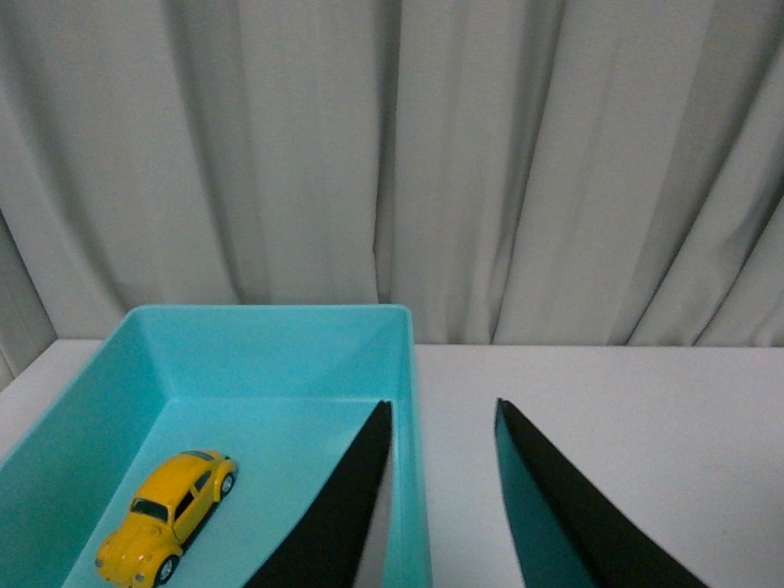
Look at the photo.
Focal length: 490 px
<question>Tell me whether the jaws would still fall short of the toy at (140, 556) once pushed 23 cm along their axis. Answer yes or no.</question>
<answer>No</answer>
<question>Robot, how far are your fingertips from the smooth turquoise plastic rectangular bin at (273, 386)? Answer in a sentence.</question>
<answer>Right now, the smooth turquoise plastic rectangular bin at (273, 386) is 38.3 cm from the gripper tips.</answer>
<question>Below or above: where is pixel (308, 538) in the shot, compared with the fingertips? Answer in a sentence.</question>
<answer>In the shot, pixel (308, 538) is below the fingertips.</answer>
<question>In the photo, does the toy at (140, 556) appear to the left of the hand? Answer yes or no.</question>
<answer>Yes</answer>
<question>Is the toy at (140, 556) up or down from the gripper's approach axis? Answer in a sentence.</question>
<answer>In the end effector's frame, pointing straight at the toy at (140, 556) requires the gripper to move down.</answer>
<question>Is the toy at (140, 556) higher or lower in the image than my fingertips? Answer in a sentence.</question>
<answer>In the image, the toy at (140, 556) appears lower than the fingertips.</answer>
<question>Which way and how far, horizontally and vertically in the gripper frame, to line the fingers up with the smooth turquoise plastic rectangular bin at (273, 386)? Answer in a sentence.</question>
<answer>Aligning the claw with the smooth turquoise plastic rectangular bin at (273, 386) in the gripper's own frame takes 11.9 cm left and 23.0 cm down.</answer>
